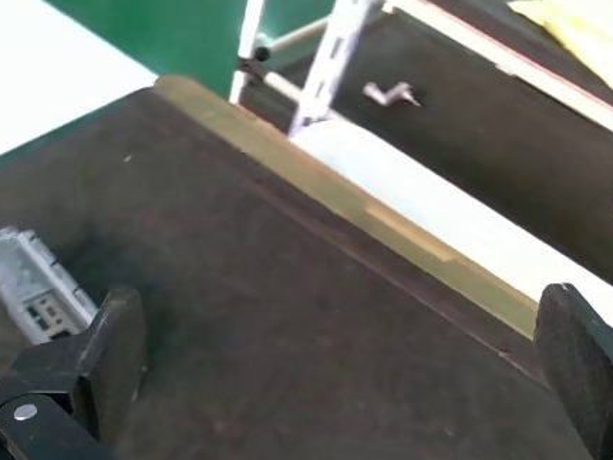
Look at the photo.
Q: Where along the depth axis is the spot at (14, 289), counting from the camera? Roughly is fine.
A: About 14 inches.
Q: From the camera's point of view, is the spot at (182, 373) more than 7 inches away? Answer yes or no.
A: Yes.
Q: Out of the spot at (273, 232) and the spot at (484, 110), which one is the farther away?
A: The spot at (484, 110).
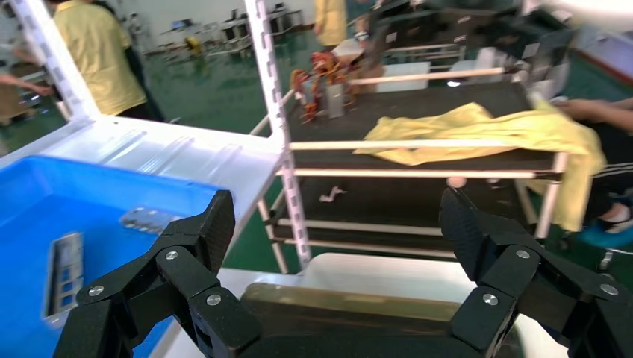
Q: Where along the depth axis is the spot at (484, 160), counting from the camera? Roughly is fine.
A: About 42 inches.
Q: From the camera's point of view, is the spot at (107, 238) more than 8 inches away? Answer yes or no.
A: Yes.
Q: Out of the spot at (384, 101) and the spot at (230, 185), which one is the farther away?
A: The spot at (384, 101).
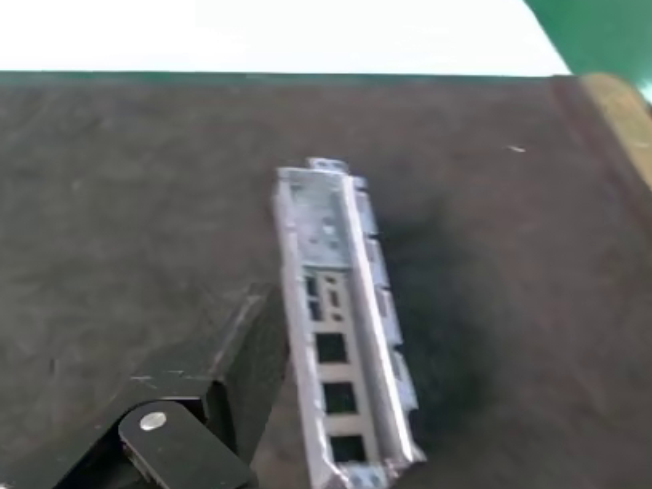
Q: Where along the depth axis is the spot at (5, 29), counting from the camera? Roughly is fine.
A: About 17 inches.
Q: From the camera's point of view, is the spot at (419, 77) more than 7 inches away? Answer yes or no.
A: Yes.
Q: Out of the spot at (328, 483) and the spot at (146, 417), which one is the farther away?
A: The spot at (328, 483).
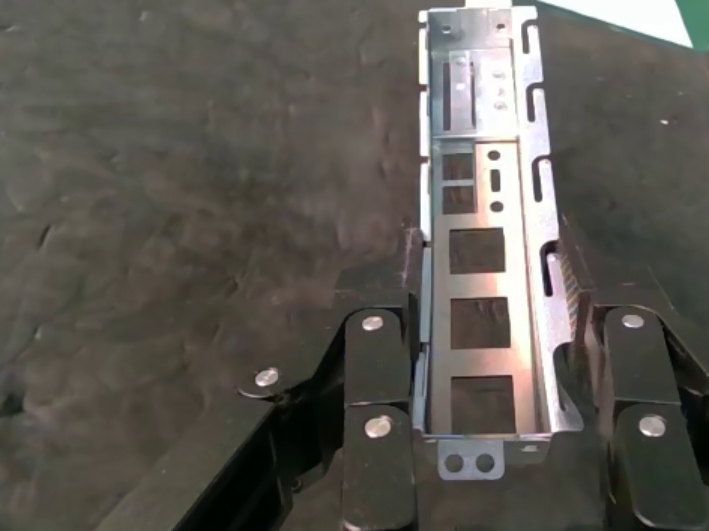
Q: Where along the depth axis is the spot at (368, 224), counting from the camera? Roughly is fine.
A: About 8 inches.
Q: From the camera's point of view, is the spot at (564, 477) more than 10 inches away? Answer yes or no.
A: No.
